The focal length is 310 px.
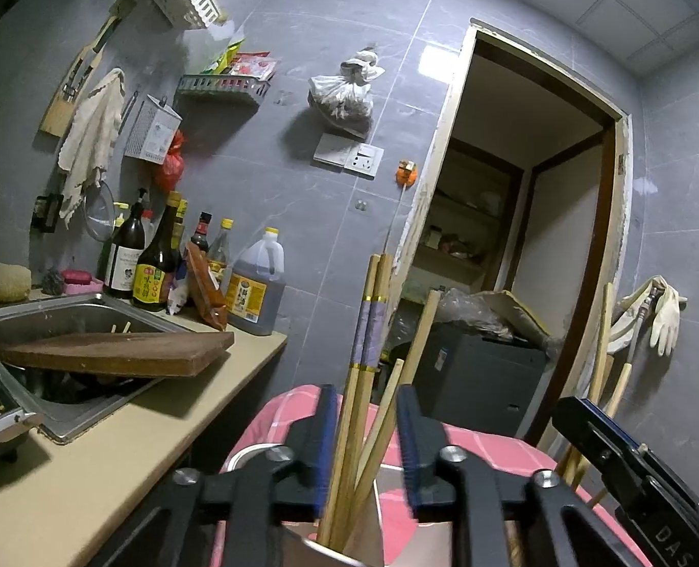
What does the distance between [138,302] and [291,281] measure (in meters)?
0.395

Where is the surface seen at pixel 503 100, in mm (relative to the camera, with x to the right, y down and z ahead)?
(881, -1113, 1464)

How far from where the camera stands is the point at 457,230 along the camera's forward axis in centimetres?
212.5

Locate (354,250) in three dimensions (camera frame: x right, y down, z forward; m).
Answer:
(0.012, -0.085, 0.807)

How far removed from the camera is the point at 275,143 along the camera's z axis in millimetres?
796

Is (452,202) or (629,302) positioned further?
(452,202)

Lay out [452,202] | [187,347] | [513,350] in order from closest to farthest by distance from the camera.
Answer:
[187,347] → [513,350] → [452,202]

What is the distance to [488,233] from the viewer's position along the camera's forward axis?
2109mm

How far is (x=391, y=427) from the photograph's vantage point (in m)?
0.138

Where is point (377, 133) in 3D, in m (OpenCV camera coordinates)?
(0.071, -0.417, 0.794)

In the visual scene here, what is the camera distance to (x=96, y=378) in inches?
10.53

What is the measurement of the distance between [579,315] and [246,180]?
1183mm

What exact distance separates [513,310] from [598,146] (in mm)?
1037

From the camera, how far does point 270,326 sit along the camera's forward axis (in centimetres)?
75.1

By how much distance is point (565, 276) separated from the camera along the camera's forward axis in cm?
127.8

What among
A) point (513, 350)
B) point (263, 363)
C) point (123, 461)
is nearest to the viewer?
point (123, 461)

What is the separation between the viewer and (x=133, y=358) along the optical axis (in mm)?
268

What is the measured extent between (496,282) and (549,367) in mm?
918

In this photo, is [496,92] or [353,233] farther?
[496,92]

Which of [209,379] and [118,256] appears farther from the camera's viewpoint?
[118,256]

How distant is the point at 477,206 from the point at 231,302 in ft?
6.313

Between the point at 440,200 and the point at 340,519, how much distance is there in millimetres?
2208

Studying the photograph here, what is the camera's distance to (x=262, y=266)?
0.728 metres
